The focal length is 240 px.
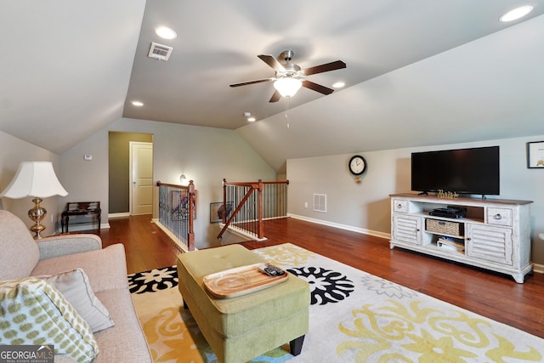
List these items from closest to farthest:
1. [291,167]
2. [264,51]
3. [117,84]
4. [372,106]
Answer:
1. [264,51]
2. [117,84]
3. [372,106]
4. [291,167]

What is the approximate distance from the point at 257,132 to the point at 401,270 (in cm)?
454

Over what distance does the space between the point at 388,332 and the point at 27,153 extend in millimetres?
4350

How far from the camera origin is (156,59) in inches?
105

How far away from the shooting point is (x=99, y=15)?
4.79ft

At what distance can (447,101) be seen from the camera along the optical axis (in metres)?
3.02

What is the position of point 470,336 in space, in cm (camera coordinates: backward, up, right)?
(-175, -115, 147)

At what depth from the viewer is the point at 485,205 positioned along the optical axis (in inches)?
112

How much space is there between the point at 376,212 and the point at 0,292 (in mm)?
4781

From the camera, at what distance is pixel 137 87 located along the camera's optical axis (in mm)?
3539

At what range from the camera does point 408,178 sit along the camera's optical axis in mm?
4137

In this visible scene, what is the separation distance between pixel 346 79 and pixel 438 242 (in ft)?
8.69

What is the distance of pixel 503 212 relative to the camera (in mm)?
2727

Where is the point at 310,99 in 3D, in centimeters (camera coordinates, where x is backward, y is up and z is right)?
(-411, 142, 67)

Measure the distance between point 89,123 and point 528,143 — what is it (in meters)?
6.30

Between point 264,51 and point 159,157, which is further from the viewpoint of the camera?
point 159,157

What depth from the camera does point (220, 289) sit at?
1.46 meters

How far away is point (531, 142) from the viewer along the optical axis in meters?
2.93

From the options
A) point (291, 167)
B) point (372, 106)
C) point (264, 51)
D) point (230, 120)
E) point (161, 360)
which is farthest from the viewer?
point (291, 167)

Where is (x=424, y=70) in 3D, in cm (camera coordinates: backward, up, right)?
(-278, 131, 179)

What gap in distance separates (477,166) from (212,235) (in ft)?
18.9

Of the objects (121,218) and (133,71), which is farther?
(121,218)
